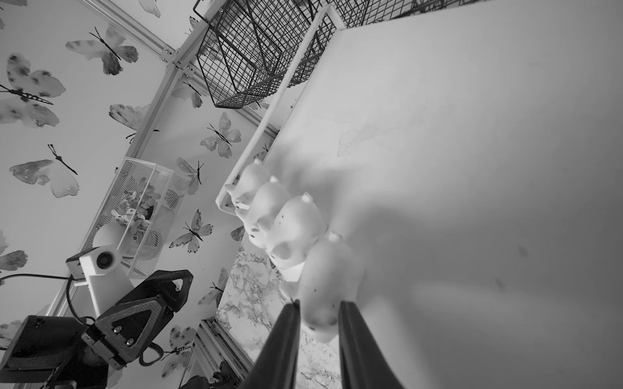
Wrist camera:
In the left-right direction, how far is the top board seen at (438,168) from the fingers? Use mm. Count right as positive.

62

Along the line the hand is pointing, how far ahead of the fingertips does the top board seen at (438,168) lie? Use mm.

41

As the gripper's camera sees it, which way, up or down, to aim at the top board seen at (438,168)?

up

